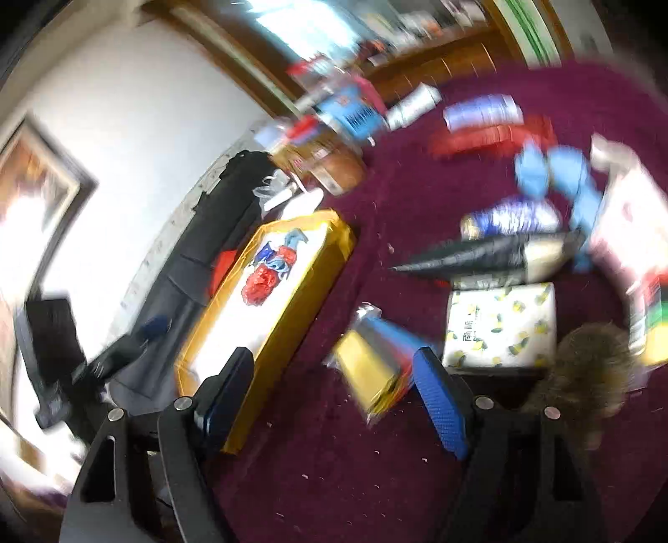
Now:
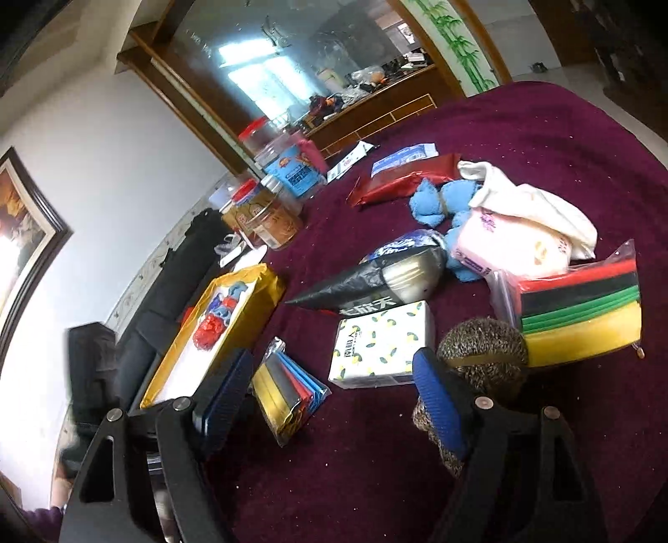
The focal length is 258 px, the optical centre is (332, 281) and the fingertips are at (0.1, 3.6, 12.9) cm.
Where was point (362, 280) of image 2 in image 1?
[499, 257]
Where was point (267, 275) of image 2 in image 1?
[338, 226]
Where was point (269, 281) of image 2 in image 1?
[341, 232]
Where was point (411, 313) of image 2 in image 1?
[540, 298]
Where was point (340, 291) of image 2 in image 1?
[470, 264]
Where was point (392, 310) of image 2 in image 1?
[517, 290]
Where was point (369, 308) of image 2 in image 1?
[492, 284]
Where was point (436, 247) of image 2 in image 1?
[577, 231]
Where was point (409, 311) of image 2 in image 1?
[538, 294]
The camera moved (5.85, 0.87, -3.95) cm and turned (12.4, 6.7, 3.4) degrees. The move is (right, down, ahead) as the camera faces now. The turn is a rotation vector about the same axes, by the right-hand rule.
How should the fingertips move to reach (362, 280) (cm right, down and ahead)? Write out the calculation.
In image 1: (499, 257)
Lens distortion: too large to triangulate
Estimated depth: about 17.4 cm
Right of the camera = (x - centre x) * depth / focal length = (362 - 332) * 17.4 / 258 = 2.0 cm
Down from the camera = (y - centre y) * depth / focal length = (280 - 281) * 17.4 / 258 = -0.1 cm
From the fingertips = (right, down, depth) - fingertips = (2.0, -0.1, 17.4) - (0.1, 3.6, 12.9) = (1.9, -3.7, 4.5) cm
Would the fingertips close on that exact spot? no
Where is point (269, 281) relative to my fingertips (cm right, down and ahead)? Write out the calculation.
In image 1: (341, 232)
Lens distortion: small
With the camera's turn undone = (341, 232) rotated by (-12.4, -6.7, -3.4) degrees = (310, 289)
Shift in x = 310 - 269 = 41 px
Pixels from centre = 310 - 332 = -22 px
Depth = (focal length * move right - pixels from centre * move ahead) / shift = (258 * 5.85 - (-22) * (-3.95)) / 41 = (1509.3 - 86.9) / 41 = 1422.4 / 41 = 34.7 cm
Right of the camera: about -8.6 cm
Down from the camera: about 0.0 cm
From the fingertips = (right, down, depth) - fingertips = (-8.6, 0.0, 34.7) - (0.1, 3.6, 12.9) = (-8.7, -3.6, 21.8) cm
Would the fingertips close on that exact spot? no
